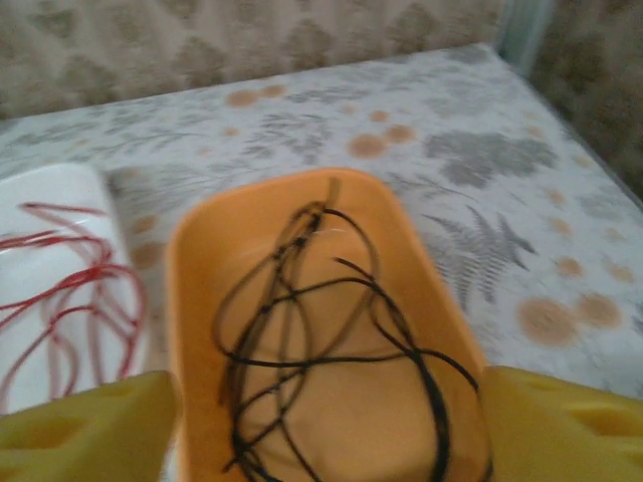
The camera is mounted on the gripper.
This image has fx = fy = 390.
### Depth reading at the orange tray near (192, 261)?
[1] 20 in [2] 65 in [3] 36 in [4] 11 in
[4]

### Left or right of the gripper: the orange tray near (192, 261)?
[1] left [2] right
[1]

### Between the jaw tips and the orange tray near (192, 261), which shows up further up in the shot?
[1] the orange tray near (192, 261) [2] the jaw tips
[1]

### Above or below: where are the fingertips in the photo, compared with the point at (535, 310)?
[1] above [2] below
[2]

